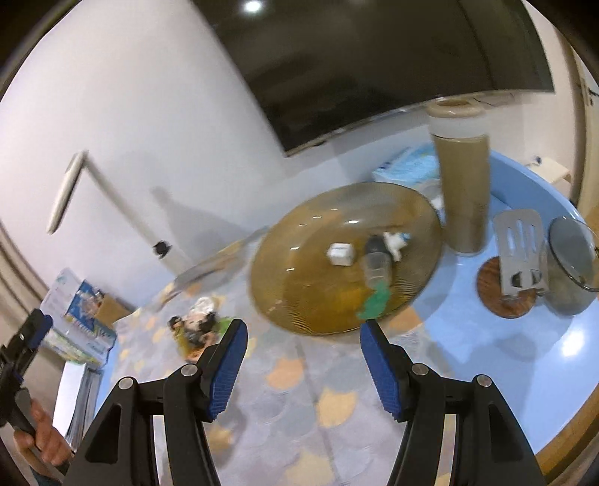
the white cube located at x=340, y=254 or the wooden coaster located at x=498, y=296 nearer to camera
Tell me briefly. The wooden coaster, by the look of it.
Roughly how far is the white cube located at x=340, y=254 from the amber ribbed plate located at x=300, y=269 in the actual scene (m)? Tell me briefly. About 0.07 m apart.
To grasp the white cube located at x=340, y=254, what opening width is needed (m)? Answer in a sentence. It measures about 0.04 m.
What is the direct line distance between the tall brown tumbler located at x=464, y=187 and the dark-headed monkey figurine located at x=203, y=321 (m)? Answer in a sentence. The distance is about 0.43 m.
